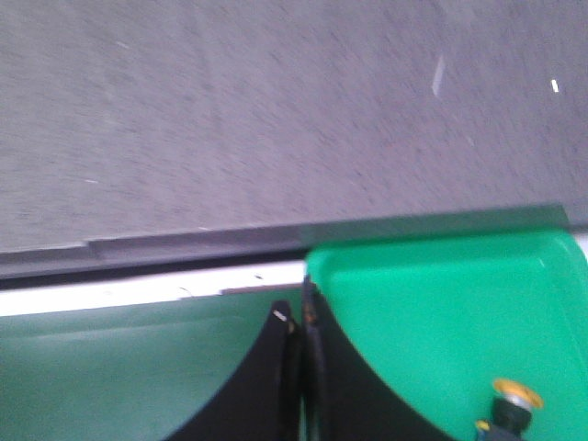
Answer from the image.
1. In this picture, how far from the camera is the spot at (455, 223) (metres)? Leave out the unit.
0.393
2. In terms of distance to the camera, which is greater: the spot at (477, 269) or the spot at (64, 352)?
spot at (477, 269)
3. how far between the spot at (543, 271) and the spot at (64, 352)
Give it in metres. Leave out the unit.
0.430
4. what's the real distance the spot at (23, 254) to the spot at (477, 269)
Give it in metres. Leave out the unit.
0.407
